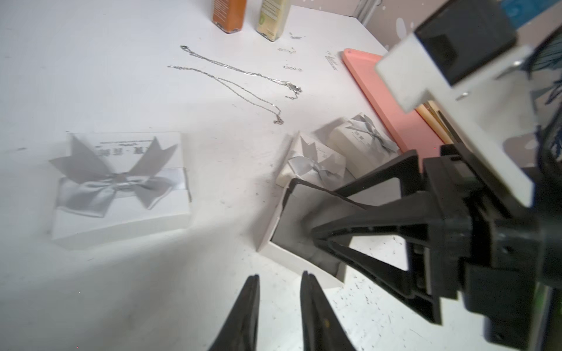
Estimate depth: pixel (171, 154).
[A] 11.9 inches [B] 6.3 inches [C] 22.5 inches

[B]

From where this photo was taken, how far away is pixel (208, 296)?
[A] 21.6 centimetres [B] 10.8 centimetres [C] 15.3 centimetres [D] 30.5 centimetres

[C]

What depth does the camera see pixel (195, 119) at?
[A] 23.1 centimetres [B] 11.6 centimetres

[A]

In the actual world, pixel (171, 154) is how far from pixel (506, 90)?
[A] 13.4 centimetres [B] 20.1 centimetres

[B]

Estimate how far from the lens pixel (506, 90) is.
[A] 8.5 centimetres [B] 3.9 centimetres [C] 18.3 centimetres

[A]

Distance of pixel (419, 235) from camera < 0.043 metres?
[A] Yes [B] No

[B]

